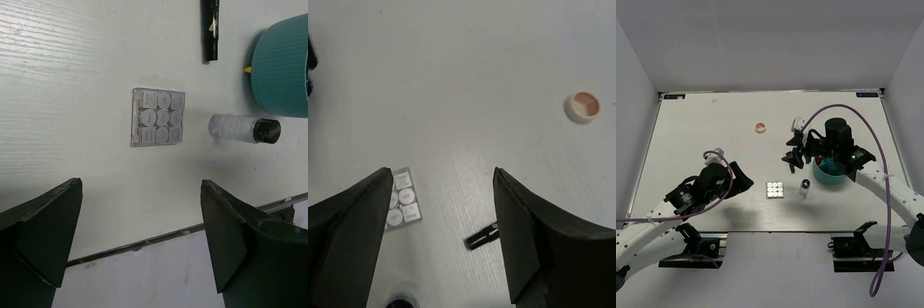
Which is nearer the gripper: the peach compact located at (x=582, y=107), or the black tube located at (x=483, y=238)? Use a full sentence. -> Of the peach compact located at (x=582, y=107) and the black tube located at (x=483, y=238), the manipulator's fingertips sit nearer to the black tube.
